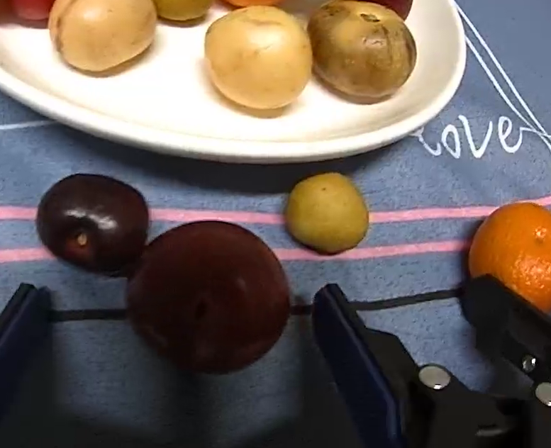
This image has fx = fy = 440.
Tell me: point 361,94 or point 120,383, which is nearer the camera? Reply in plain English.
I'd say point 120,383.
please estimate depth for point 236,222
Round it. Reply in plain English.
Depth: 6 inches.
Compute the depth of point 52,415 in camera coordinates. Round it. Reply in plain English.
Approximately 4 inches.
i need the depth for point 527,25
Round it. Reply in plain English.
Approximately 10 inches.
